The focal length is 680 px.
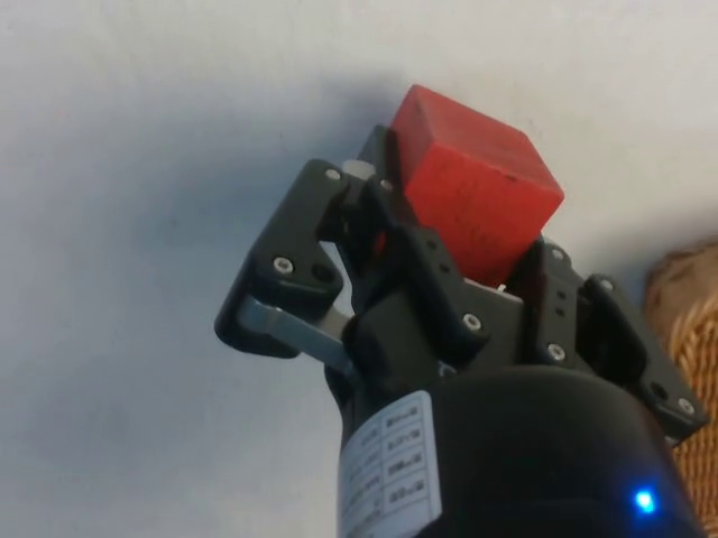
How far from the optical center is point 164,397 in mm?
371

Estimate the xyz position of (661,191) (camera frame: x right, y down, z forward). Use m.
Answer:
(0.143, -0.043, 0.328)

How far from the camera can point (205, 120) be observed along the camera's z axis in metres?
0.278

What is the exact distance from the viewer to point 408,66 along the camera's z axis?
27.4 centimetres

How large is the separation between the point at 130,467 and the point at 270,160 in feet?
0.714

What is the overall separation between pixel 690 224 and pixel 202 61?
0.803 ft

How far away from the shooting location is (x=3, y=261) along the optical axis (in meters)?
0.307

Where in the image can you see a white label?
(387, 472)

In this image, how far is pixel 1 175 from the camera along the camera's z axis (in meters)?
0.282

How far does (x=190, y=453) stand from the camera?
401 mm

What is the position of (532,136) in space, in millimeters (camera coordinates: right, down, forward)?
(75, -64, 301)

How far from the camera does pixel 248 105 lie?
276 mm

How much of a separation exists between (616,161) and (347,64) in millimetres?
134

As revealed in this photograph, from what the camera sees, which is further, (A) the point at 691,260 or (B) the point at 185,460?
(B) the point at 185,460

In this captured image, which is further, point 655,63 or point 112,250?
point 112,250

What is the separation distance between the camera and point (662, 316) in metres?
0.318

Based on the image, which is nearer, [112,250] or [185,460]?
[112,250]

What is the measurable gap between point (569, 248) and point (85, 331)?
0.242 m
